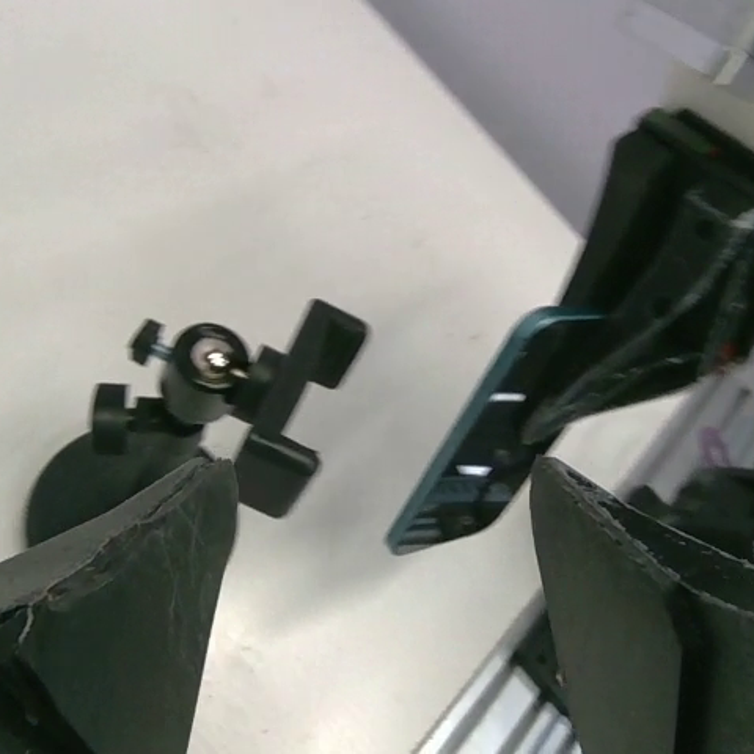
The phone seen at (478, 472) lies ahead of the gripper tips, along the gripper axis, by 78 mm.
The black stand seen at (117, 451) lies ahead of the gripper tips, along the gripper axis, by 62 mm.
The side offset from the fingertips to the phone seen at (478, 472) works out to 40 mm right.
